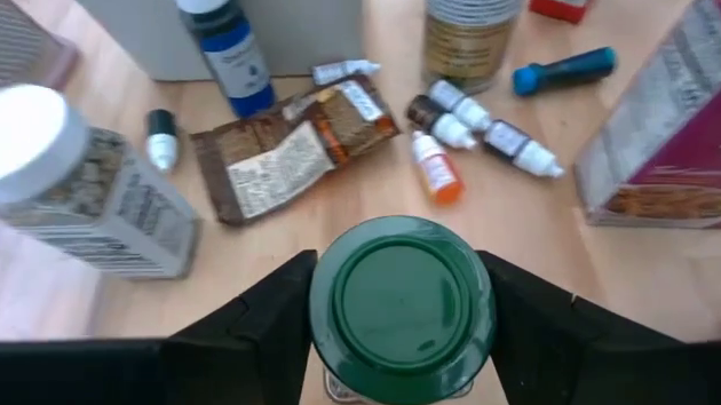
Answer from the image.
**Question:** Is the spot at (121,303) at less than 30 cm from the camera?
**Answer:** yes

